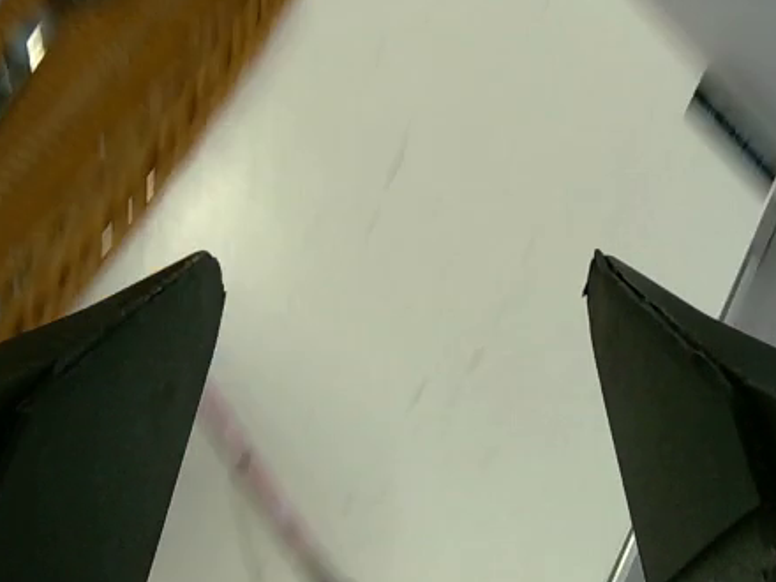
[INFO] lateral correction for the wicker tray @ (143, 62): left
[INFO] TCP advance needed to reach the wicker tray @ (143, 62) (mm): 183
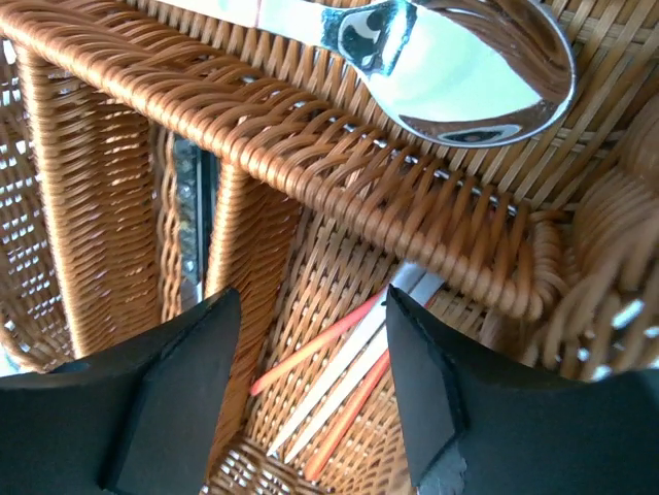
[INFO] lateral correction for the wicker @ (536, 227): right
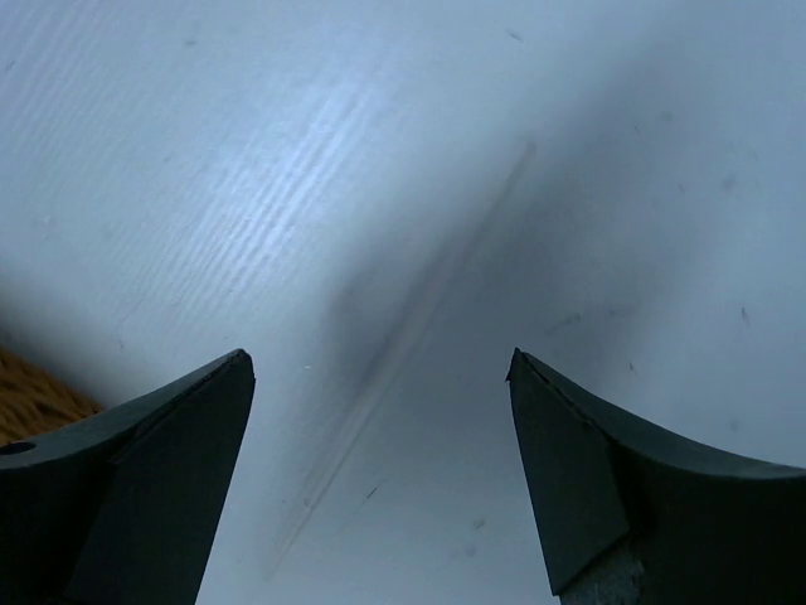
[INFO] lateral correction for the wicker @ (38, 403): left
